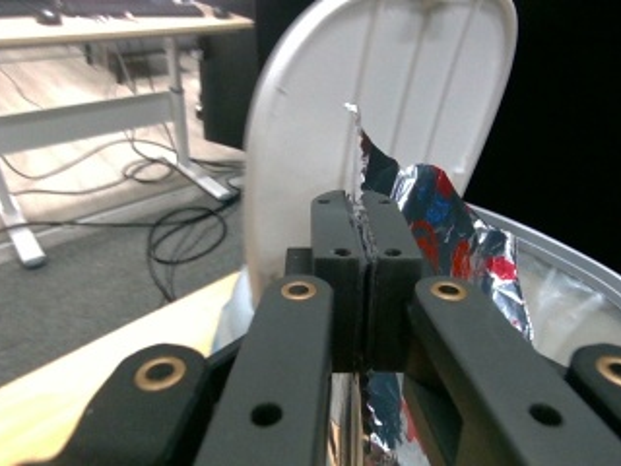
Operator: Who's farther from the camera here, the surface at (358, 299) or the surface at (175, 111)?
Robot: The surface at (175, 111)
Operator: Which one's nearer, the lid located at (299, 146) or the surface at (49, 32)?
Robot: The lid located at (299, 146)
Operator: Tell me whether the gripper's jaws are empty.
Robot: No, the jaws are holding a shiny foil wrapper.
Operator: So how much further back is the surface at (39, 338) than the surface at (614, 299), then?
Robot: Approximately 99.8 centimeters
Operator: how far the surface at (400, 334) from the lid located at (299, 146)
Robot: Approximately 7.3 centimeters
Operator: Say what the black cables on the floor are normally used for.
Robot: Carrying power or data
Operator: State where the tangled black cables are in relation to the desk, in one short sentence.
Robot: The cables are on the floor, under and beside the desk.
